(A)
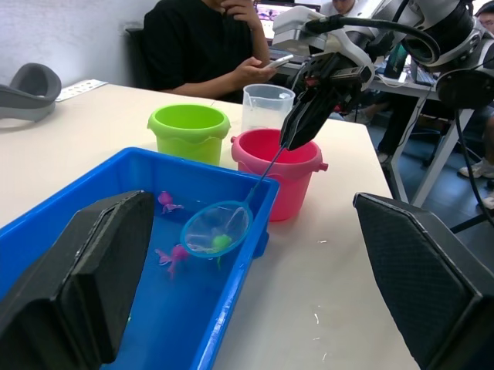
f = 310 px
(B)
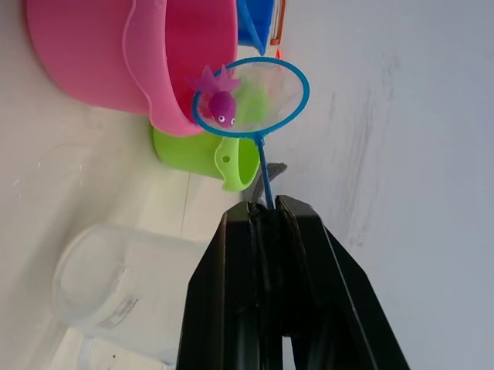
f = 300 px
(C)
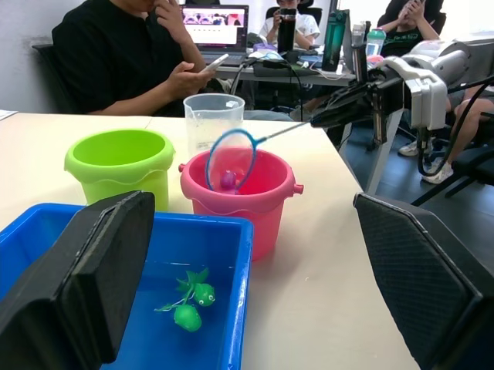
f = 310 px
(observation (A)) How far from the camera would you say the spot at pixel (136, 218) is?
8.2 cm

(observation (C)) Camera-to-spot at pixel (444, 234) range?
6.8 cm

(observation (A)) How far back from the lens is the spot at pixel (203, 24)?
99.7 cm

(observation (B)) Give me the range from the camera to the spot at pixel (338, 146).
74.2 cm

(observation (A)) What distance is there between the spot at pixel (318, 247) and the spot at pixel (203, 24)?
90.0 cm

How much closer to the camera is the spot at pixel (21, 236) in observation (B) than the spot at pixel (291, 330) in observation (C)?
7.2 cm

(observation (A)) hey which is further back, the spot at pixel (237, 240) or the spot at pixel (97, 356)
The spot at pixel (237, 240)

